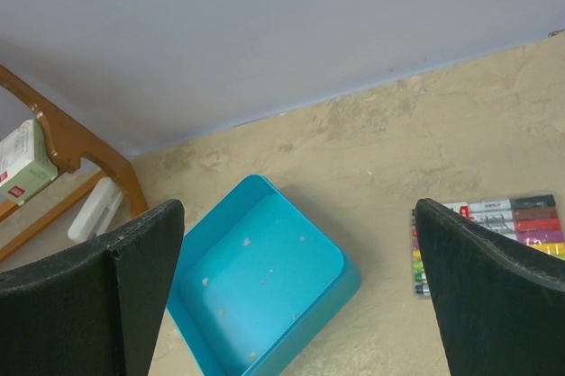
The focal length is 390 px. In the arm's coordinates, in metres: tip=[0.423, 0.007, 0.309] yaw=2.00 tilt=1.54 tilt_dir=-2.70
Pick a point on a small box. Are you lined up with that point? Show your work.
Small box: pixel (26, 169)
Where the gripper would land if lowered vertically: (421, 353)
Offset right in the picture: about -0.373 m
Offset up in the picture: about 0.183 m
Picture right, in the arm's axes = (cos(yaw), sin(yaw)) = (cos(2.00), sin(2.00)) = (-0.416, 0.909)
Picture up, in the arm's axes = (-sin(yaw), cos(yaw)) = (-0.909, -0.416)
Move = offset right * picture right + offset up * picture up = -0.373 * (-0.416, 0.909) + 0.183 * (-0.909, -0.416) = (-0.011, -0.415) m
New position = tip + move = (0.423, 0.007) + (-0.011, -0.415) = (0.412, -0.408) m
Length of the move = sqrt((-0.011)^2 + (-0.415)^2) = 0.415 m
Lined up (within 0.02 m)? 0.415 >= 0.02, so no
